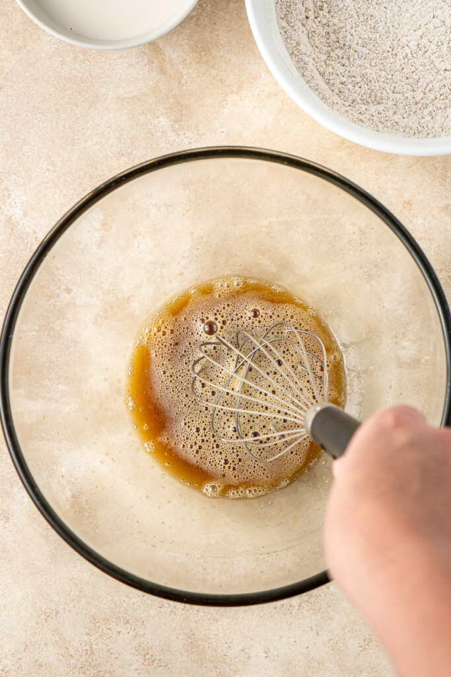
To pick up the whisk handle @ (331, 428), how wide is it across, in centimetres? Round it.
about 2 centimeters
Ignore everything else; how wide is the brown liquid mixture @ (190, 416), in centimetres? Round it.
about 13 centimeters
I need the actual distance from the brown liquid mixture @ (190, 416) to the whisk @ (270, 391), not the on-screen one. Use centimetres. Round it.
about 5 centimeters
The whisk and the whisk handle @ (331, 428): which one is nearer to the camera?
the whisk handle
